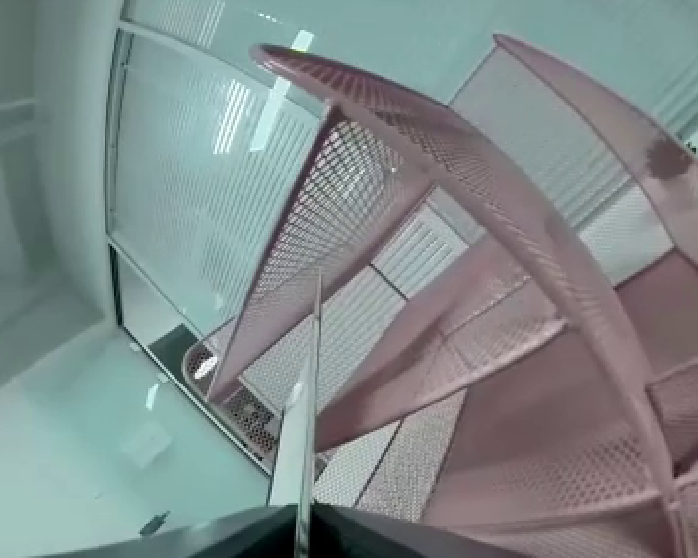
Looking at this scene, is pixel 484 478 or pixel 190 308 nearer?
pixel 484 478

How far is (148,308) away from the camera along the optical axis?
2101mm

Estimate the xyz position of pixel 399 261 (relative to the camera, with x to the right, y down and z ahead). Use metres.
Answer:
(0.127, -0.046, 0.772)

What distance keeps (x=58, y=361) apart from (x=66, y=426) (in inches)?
20.50

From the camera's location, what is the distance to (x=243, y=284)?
108.4 cm

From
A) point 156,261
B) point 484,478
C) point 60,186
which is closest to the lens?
point 484,478

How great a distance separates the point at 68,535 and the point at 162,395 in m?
1.141

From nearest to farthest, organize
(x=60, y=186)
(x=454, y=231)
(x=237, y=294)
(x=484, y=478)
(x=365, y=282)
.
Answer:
1. (x=484, y=478)
2. (x=454, y=231)
3. (x=365, y=282)
4. (x=237, y=294)
5. (x=60, y=186)

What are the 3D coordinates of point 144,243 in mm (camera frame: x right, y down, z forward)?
(-993, -224, 1314)

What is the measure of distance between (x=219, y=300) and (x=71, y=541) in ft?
5.704

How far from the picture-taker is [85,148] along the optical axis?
47.54 inches

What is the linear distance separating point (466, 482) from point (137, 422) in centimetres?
215.5

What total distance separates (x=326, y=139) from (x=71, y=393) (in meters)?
2.426

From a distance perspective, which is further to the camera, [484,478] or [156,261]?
[156,261]

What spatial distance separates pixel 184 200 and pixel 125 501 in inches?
70.10

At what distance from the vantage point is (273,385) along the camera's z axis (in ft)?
3.946

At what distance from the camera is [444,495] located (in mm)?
241

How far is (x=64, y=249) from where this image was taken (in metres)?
1.867

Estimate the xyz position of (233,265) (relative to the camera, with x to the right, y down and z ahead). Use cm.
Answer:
(-42.2, -6.3, 107.2)

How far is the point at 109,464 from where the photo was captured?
1.263m

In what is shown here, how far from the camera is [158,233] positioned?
1.228 meters

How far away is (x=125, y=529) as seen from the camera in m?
1.045

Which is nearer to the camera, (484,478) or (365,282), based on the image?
(484,478)
